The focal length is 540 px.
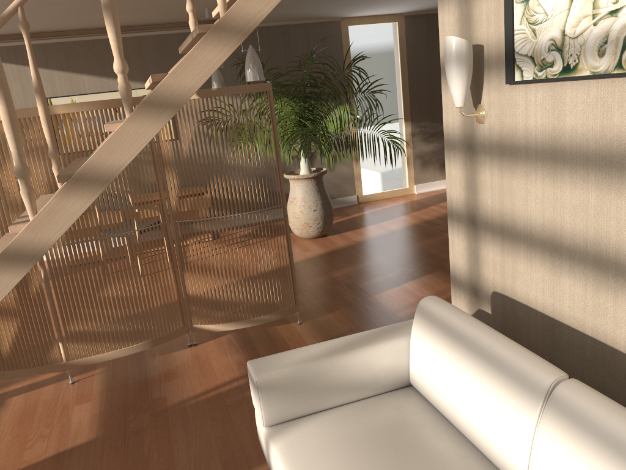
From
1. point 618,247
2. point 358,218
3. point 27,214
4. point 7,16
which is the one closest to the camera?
point 618,247

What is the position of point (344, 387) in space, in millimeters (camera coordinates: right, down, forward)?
(121, 587, 2086)

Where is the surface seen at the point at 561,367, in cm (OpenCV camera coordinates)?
(94, 50, 205)

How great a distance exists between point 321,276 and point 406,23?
411cm

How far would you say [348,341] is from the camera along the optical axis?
218 centimetres

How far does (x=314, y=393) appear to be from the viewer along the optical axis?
6.73 ft

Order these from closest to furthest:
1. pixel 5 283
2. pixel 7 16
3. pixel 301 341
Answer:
pixel 5 283 < pixel 7 16 < pixel 301 341

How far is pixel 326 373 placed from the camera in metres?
2.06

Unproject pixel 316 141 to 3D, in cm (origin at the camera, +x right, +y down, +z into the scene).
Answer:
(3, -84, 487)

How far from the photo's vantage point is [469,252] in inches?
98.8

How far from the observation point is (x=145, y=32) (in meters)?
6.12

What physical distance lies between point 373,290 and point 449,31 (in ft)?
7.63

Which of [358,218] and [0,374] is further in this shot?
[358,218]

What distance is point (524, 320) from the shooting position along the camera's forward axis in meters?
2.21

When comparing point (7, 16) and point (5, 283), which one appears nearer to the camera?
point (5, 283)

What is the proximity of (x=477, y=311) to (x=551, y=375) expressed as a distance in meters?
1.04

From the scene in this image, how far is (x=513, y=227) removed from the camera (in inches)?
85.5

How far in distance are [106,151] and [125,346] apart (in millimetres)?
1707

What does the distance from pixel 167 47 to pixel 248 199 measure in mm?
2029

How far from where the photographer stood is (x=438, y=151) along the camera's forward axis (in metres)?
7.68

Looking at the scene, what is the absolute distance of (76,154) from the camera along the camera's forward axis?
3.06m

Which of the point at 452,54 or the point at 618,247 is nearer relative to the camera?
the point at 618,247

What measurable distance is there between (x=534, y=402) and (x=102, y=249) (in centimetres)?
256
